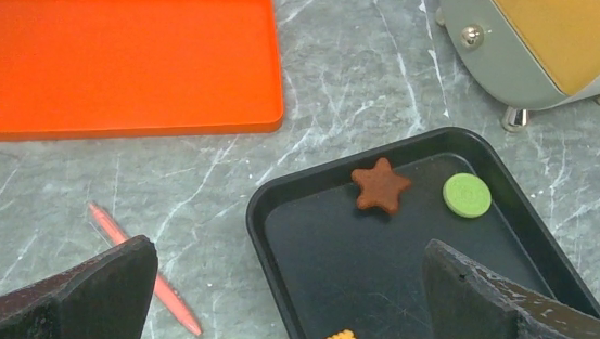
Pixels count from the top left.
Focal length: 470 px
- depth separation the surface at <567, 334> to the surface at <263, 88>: 404 millimetres.
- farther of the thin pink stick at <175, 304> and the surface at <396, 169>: The surface at <396, 169>.
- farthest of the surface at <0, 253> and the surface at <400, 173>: The surface at <400, 173>.
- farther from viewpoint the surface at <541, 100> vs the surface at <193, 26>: The surface at <193, 26>.
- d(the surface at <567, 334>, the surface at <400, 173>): 371 millimetres.
